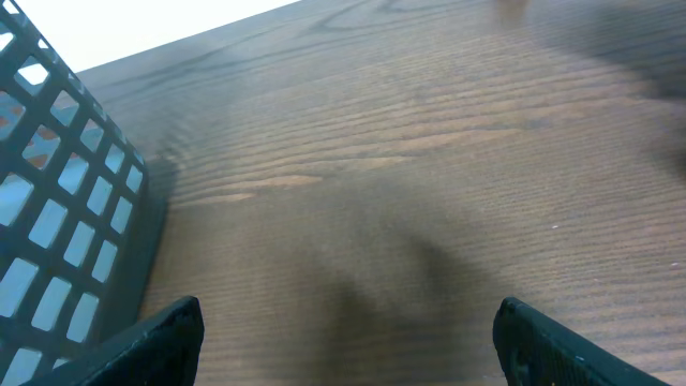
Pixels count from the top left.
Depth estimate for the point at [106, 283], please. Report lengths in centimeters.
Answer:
I'd estimate 21.8 centimeters.
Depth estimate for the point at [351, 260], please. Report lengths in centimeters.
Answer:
I'd estimate 23.6 centimeters.
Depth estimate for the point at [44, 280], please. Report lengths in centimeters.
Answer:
I'd estimate 17.6 centimeters.
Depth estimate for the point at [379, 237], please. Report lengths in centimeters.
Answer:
I'd estimate 24.1 centimeters.
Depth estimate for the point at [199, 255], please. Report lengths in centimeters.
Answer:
I'd estimate 27.0 centimeters.
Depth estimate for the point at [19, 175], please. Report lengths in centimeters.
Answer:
I'd estimate 17.2 centimeters.
